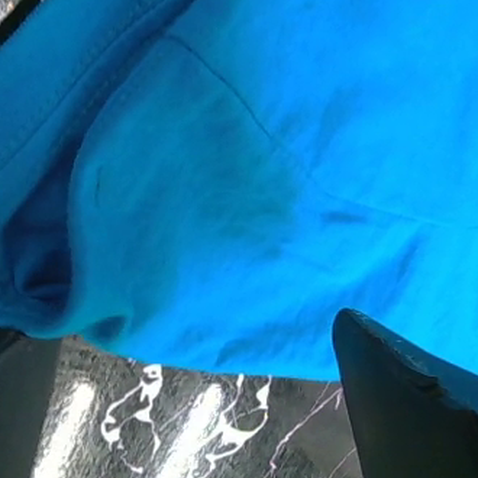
1. How far does the hand have to reach forward to get level with the blue cloth near column 281, row 113?
36 mm
2. Compute the lateral displacement of the blue cloth near column 281, row 113 from the center of the fingertips.
right: 21 mm
